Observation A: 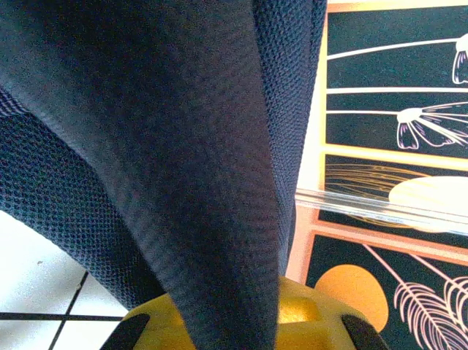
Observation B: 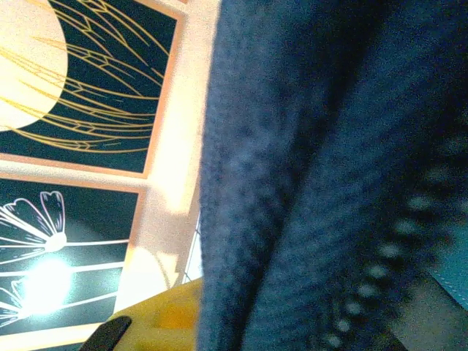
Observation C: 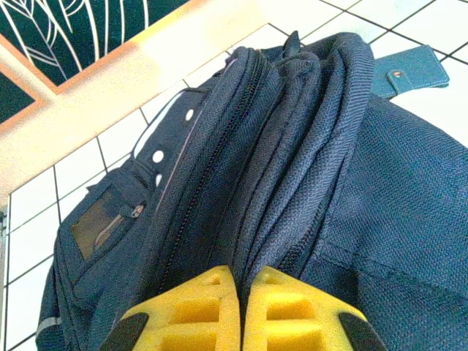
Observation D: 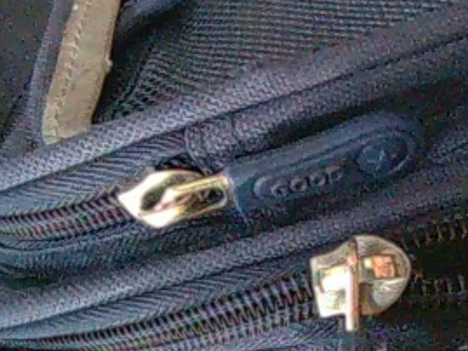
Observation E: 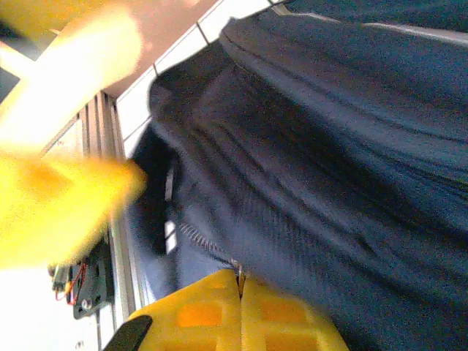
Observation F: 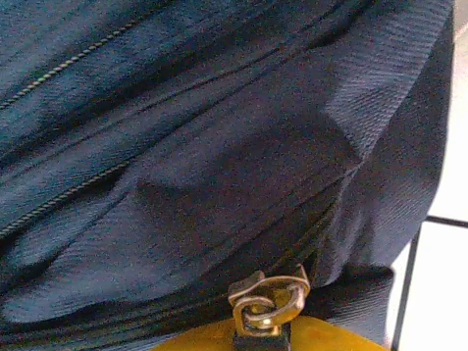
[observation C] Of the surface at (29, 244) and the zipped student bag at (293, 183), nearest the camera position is the zipped student bag at (293, 183).
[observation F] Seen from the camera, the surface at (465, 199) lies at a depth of 19.0 cm.
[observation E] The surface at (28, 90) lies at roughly 53.4 cm from the camera.
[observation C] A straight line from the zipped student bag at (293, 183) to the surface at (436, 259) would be 6.1 cm long.
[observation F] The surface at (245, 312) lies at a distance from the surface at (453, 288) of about 16.9 cm.
